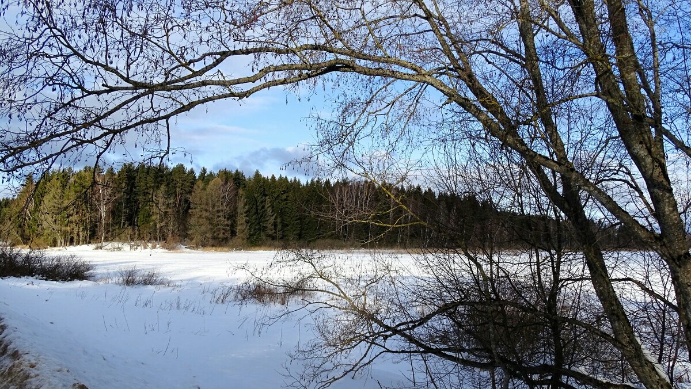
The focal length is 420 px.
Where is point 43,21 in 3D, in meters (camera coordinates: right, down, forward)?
(-2.02, -1.16, 2.80)

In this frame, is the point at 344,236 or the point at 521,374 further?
the point at 344,236

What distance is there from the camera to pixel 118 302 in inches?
455

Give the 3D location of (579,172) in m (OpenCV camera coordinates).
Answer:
(2.14, -0.20, 3.83)

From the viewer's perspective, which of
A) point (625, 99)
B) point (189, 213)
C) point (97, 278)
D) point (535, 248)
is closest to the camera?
point (625, 99)

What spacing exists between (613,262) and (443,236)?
1.73 m

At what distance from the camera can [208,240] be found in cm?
3297

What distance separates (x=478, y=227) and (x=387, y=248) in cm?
159

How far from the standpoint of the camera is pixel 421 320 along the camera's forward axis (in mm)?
4758

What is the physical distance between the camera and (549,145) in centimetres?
381

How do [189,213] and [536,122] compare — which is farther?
[189,213]

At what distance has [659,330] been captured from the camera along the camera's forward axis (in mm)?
4746

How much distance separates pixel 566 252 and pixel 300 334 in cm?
721

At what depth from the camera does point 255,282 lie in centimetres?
1418

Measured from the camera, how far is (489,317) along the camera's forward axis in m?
4.26

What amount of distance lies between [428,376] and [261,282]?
6.97 m

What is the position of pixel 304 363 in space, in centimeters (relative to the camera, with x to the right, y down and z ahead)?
(-75, 311, 770)

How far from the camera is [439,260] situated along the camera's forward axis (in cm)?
492

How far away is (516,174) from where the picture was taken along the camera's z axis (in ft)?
14.5

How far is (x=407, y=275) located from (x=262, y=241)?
37856 millimetres

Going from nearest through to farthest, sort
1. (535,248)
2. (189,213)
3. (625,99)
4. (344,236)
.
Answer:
(625,99)
(535,248)
(344,236)
(189,213)

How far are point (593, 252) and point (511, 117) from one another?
1464mm

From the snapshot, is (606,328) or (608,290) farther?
(606,328)
